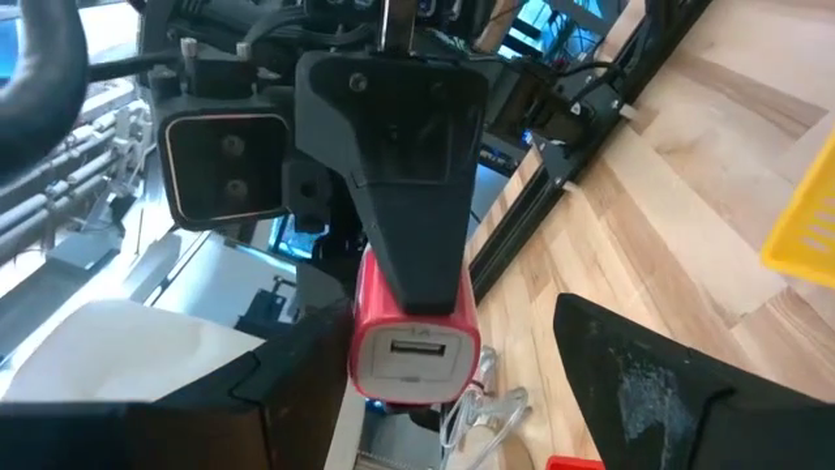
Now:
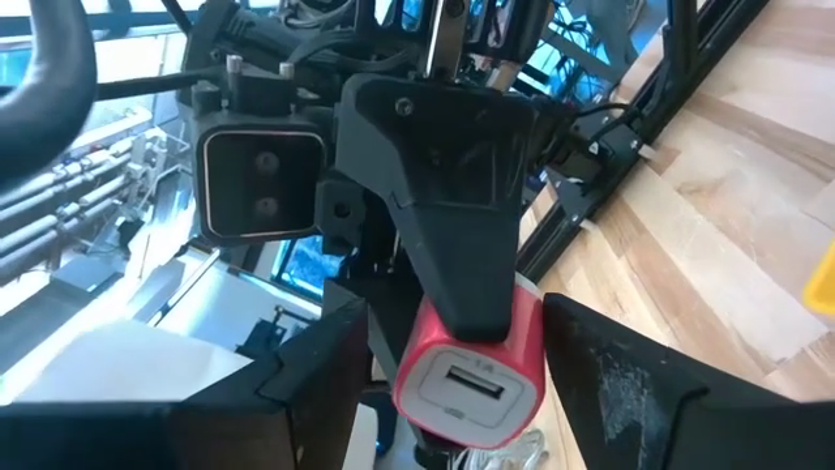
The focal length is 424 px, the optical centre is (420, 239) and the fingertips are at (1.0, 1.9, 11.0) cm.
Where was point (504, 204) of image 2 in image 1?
[458, 179]
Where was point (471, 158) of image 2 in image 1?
[428, 132]
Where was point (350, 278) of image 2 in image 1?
[323, 259]
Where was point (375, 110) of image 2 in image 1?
[329, 88]
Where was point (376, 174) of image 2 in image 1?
[335, 154]
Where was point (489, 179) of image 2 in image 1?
[445, 153]
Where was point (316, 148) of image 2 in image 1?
[280, 128]
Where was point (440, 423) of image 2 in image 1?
[398, 392]
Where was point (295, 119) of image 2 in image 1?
[256, 100]
